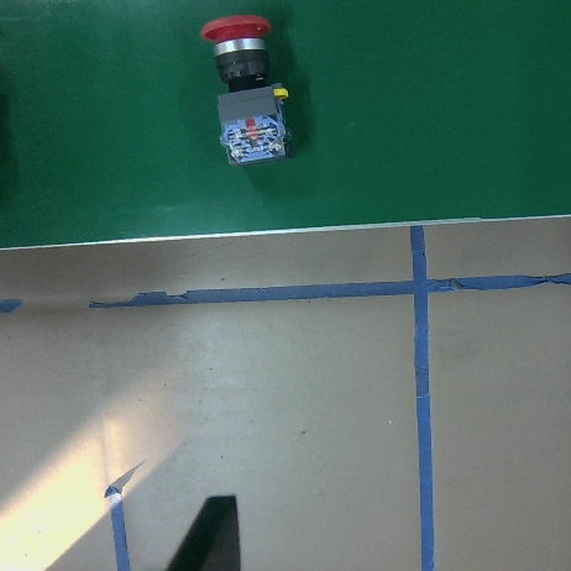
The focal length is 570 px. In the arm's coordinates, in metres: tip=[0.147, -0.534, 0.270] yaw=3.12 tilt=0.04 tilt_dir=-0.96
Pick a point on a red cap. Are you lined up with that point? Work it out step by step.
Red cap: pixel (242, 25)
Going straight down, the gripper lands at: (393, 344)
Offset right in the picture ~ -0.080 m
Offset up in the picture ~ 0.194 m
Picture right, in the arm's axes = (cos(yaw), sin(yaw)) = (cos(3.12), sin(3.12)) = (-1.000, 0.022)
Picture up, in the arm's axes = (-sin(yaw), cos(yaw)) = (-0.022, -1.000)
Move = offset right * picture right + offset up * picture up = -0.080 * (-1.000, 0.022) + 0.194 * (-0.022, -1.000) = (0.076, -0.196) m
Goal = tip + move = (0.147, -0.534) + (0.076, -0.196) = (0.223, -0.730) m
Distance to move = sqrt(0.076**2 + (-0.196)**2) = 0.210 m
Lined up (within 0.02 m)? 0.210 >= 0.02, so no
